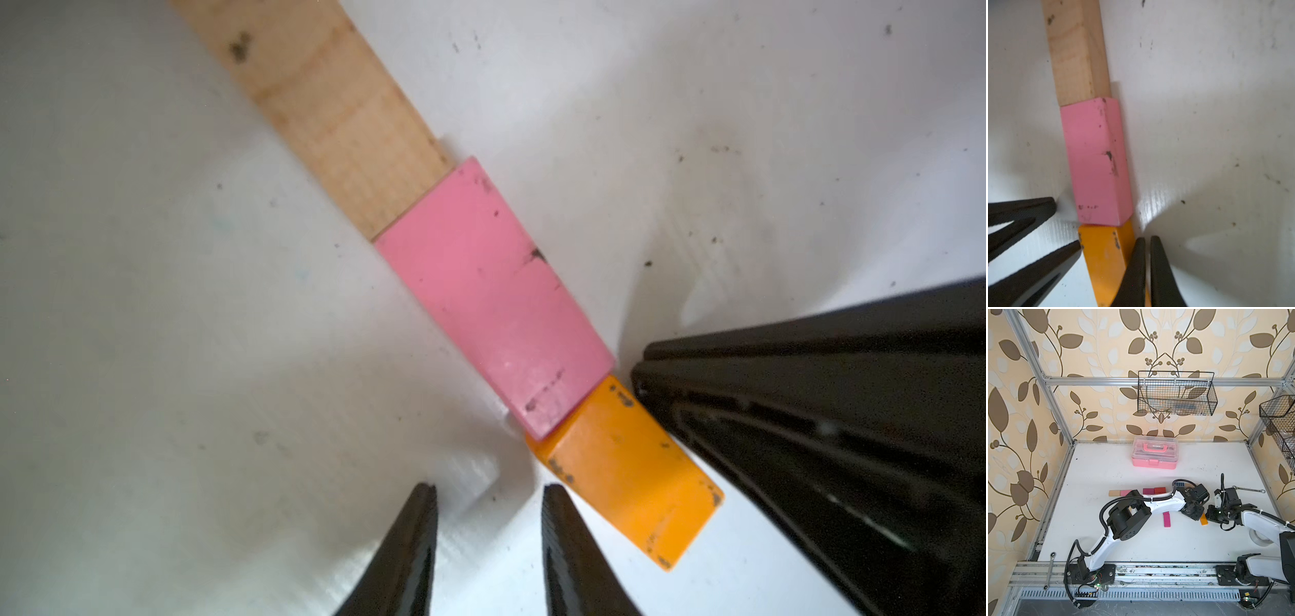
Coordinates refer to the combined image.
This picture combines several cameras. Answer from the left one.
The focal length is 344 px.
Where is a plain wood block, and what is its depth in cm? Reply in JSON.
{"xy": [330, 111], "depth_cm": 6.8}
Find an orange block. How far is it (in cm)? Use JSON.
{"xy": [623, 474], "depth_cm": 9.3}
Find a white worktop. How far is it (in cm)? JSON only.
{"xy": [159, 320], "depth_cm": 7.2}
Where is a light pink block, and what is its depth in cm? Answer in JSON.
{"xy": [491, 298], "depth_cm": 7.9}
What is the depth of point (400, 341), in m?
0.085
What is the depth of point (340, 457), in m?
0.084
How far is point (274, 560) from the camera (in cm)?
8.4
